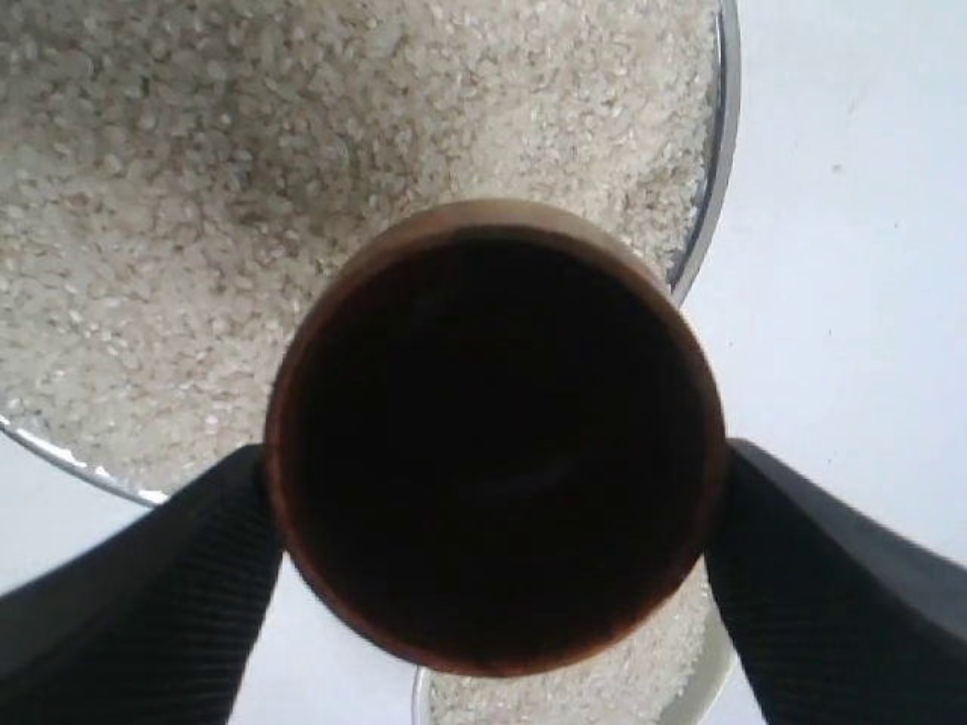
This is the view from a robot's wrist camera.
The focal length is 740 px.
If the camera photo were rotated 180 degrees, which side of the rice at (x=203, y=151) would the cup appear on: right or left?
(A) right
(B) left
B
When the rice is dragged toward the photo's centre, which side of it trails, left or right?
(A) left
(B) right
A
